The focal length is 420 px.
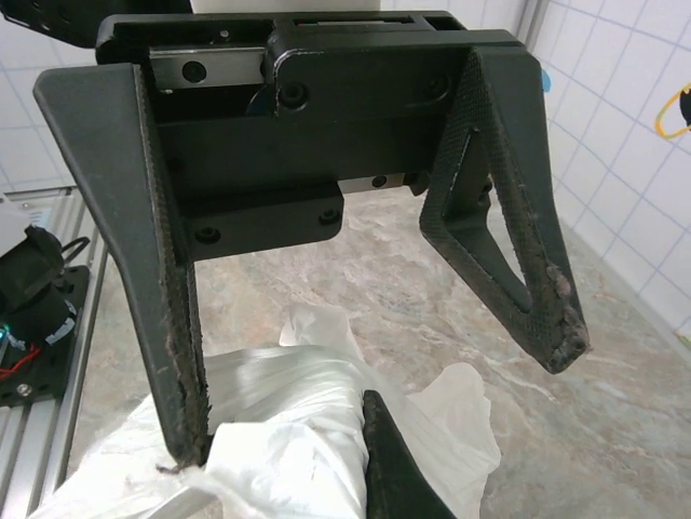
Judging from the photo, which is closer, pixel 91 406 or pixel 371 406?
pixel 371 406

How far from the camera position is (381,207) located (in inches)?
28.43

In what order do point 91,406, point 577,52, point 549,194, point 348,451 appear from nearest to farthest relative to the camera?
point 348,451 → point 549,194 → point 91,406 → point 577,52

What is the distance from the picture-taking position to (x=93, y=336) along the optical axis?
50.5 centimetres

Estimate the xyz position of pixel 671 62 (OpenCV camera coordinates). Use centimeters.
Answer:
(40.6, -24.9, 52.8)

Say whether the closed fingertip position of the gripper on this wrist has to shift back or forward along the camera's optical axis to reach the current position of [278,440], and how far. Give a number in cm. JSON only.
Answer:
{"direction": "back", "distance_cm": 1.8}

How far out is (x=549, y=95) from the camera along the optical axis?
73.4cm

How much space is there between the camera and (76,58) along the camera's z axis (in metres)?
0.593

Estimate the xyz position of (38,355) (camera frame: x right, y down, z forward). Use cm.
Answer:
(-35.1, 10.7, 47.1)

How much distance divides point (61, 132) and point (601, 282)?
68.4 centimetres

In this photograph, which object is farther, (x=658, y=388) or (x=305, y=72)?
(x=658, y=388)

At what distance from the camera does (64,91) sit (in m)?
0.082

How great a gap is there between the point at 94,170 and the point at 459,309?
529 millimetres

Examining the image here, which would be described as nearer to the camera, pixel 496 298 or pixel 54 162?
pixel 496 298

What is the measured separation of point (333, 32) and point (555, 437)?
18.52 inches

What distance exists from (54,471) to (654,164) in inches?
31.02

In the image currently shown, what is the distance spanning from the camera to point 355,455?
0.070m

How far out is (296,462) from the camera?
65mm

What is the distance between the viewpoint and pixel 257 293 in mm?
568

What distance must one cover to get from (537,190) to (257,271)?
529mm

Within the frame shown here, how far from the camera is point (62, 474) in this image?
395mm

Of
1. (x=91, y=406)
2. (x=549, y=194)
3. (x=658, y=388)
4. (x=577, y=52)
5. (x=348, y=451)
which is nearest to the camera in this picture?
(x=348, y=451)

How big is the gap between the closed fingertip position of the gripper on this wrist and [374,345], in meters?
0.428

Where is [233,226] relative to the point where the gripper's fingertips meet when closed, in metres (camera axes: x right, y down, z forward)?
(-0.038, -0.045, 0.036)

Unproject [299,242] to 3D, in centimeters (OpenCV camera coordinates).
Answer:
(-1.7, -0.6, 14.7)

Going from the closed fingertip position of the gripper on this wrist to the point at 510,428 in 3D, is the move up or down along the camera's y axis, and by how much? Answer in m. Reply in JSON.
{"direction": "down", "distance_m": 0.144}

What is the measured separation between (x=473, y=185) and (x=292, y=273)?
48.6cm
